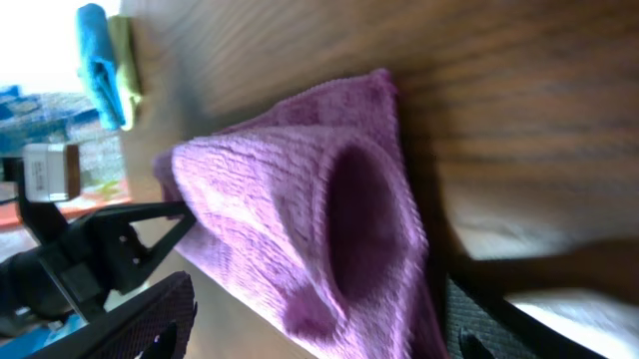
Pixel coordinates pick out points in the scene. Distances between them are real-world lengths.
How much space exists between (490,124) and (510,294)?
4.3cm

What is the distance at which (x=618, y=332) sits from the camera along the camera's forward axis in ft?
0.212

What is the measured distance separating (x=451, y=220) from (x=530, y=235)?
0.020m

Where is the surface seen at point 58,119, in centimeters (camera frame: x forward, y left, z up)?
(96.5, 77.7, 17.7)

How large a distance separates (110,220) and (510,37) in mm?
274

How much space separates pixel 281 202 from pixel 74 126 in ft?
3.808

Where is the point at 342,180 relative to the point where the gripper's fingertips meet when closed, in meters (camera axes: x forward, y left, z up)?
(0.007, -0.008, 0.034)

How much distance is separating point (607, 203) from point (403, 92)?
0.055 meters

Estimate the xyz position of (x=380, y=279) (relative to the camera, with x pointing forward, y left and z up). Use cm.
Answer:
(9.7, -1.9, -3.0)

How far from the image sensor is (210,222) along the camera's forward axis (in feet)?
0.723

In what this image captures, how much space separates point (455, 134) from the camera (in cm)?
8.5

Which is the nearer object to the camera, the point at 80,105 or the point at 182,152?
the point at 182,152

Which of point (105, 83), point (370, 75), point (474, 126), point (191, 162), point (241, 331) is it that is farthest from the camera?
point (105, 83)

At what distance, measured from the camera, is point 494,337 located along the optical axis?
0.064 m

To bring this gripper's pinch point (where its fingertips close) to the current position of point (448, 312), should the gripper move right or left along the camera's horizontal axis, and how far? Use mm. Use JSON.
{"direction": "right", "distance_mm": 33}

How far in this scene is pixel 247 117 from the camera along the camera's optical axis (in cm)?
18.5

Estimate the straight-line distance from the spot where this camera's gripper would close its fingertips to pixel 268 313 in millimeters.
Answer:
80

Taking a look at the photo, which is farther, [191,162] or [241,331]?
[241,331]

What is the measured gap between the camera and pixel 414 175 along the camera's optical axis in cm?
9.8

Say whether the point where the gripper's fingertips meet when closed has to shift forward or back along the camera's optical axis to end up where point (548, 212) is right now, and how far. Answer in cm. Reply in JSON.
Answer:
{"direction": "back", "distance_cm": 2.4}

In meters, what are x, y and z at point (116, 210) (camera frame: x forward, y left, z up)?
(0.257, 0.160, -0.026)

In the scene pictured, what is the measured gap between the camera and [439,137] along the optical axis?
8.9 cm

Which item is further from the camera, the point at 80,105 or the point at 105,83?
the point at 80,105

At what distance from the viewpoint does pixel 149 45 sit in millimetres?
357

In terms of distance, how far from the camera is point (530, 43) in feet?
0.222

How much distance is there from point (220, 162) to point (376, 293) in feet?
0.301

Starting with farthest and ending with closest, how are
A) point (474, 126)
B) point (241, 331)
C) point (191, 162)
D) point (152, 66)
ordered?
point (152, 66) > point (241, 331) > point (191, 162) > point (474, 126)
